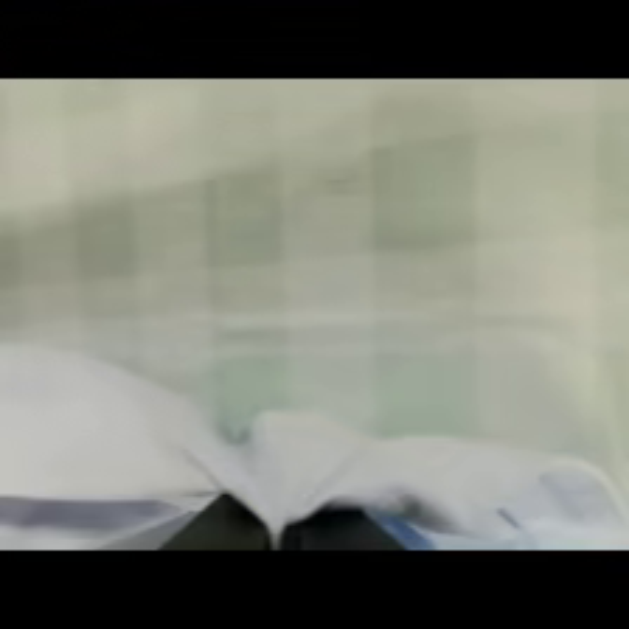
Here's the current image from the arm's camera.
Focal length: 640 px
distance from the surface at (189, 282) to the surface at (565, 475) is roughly 17.8 cm
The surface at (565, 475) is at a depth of 23.6 cm.
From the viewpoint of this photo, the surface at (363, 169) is 25.6 cm away.
